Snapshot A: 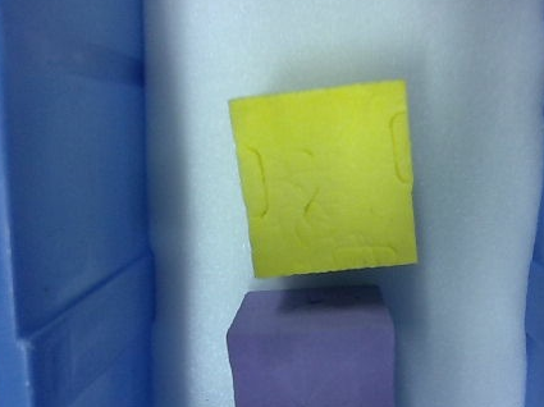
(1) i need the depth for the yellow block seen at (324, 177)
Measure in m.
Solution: 0.201m.
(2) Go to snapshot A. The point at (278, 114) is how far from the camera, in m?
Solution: 0.200m.
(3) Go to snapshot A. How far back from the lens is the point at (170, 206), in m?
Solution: 0.270m.
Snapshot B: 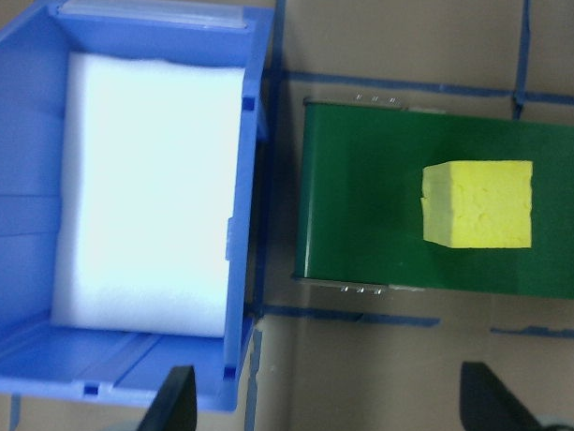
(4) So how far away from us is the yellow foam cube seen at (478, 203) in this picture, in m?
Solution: 0.307m.
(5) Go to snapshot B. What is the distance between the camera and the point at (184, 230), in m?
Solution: 0.407m.
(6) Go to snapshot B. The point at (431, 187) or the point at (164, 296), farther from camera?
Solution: The point at (164, 296).
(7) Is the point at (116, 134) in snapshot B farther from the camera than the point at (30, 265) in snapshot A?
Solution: Yes.
